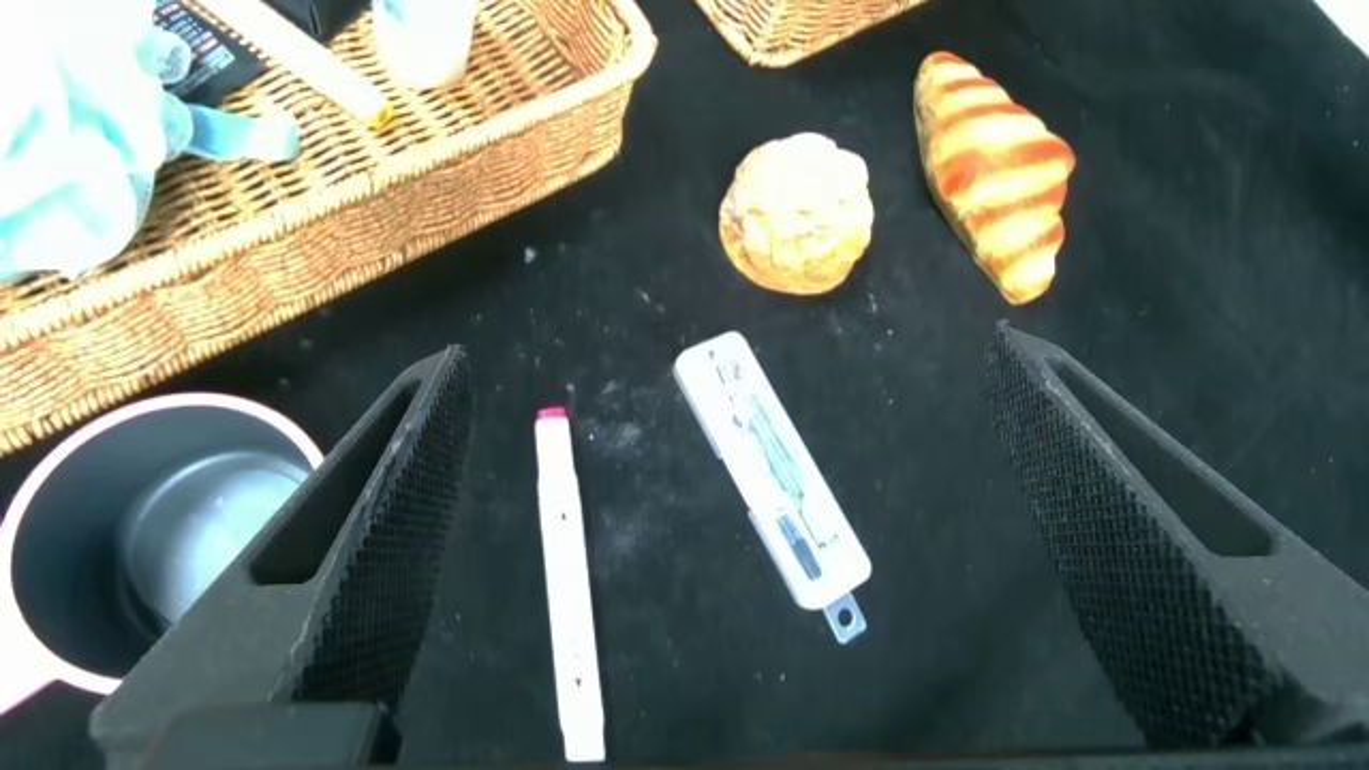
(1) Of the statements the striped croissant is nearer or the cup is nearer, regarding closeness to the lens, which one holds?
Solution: the cup is nearer
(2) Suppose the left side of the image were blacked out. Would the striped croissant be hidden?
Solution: no
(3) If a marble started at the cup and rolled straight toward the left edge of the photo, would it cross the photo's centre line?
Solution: no
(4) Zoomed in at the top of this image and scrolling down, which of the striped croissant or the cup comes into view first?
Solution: the striped croissant
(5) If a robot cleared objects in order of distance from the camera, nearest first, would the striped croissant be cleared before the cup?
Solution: no
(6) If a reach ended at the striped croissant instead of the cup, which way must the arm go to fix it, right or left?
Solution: left
